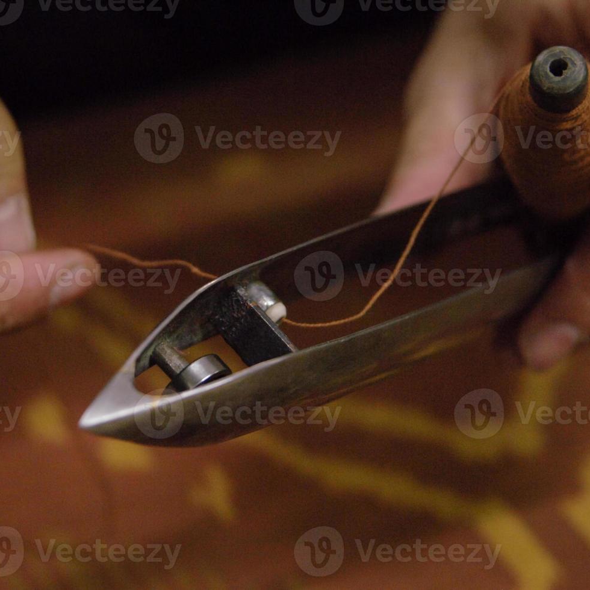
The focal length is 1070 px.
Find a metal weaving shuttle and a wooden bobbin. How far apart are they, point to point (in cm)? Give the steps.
Metal weaving shuttle: pixel (332, 359), depth: about 34.4 cm
Wooden bobbin: pixel (558, 132), depth: about 35.1 cm
Gap in the image plane: about 10.5 cm
Depth gap = 35.1 - 34.4 = 0.7 cm
Distance = sqrt(gap in the image plane^2 + depth gap^2) = sqrt(10.5^2 + 0.7^2) = 10.5 cm
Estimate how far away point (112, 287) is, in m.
0.520
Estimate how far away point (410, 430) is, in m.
0.465
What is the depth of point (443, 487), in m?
0.451
